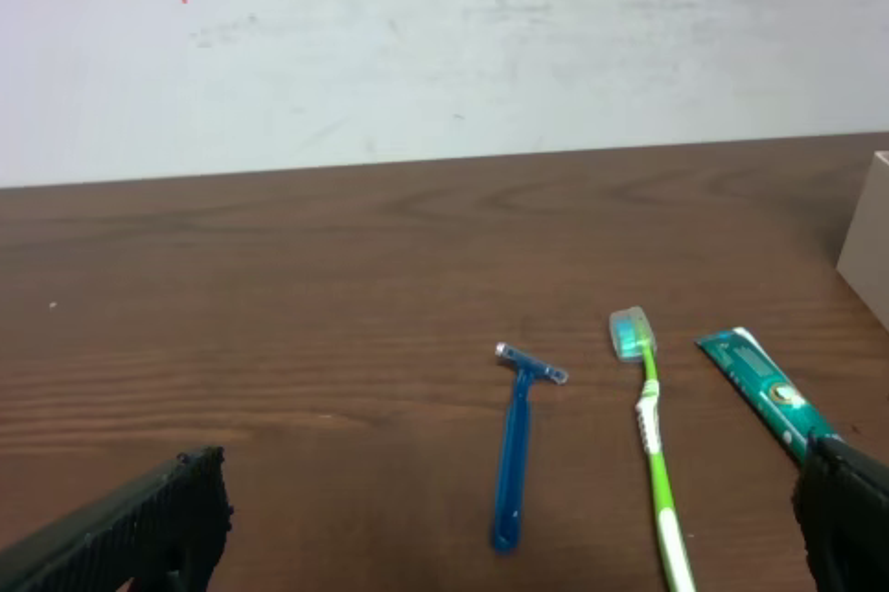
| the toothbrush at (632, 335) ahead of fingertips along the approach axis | 233 millimeters. |
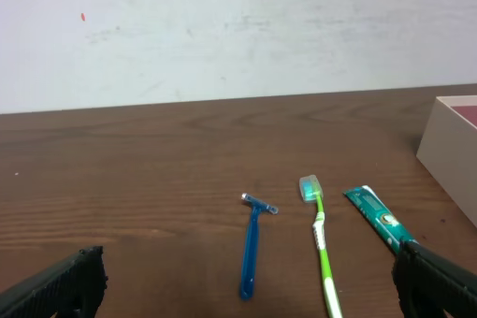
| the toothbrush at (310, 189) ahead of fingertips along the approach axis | 232 millimeters. |
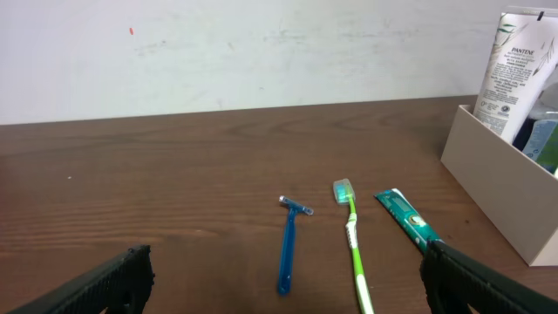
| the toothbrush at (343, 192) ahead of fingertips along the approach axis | 232 millimeters. |
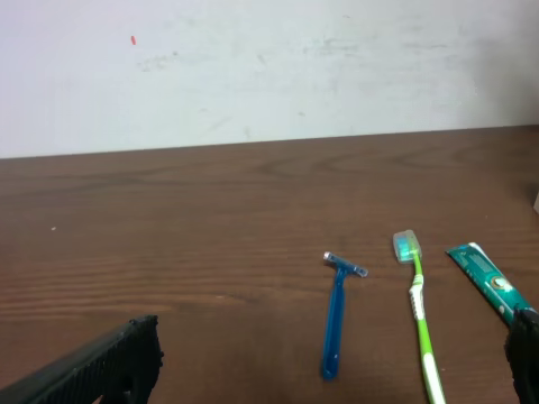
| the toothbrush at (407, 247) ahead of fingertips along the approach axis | 232 millimeters. |
